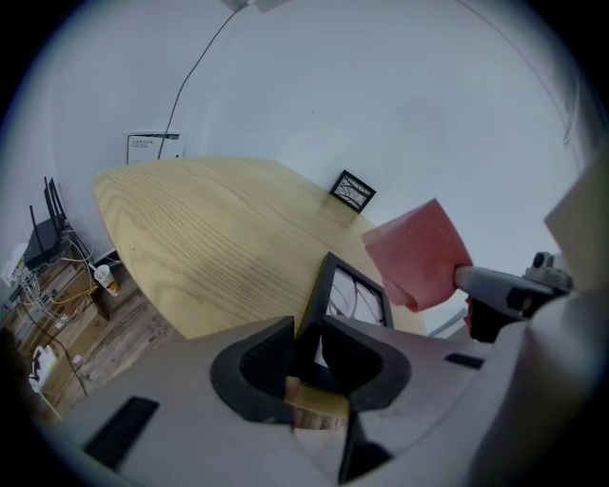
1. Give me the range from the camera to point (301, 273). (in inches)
6.3 inches
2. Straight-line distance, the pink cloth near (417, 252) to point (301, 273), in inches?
5.1 inches
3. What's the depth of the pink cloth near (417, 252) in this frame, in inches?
5.1 inches
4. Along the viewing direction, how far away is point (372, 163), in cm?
45.8 centimetres
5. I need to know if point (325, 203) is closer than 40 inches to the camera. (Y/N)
Y
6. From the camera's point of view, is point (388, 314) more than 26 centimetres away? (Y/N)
N
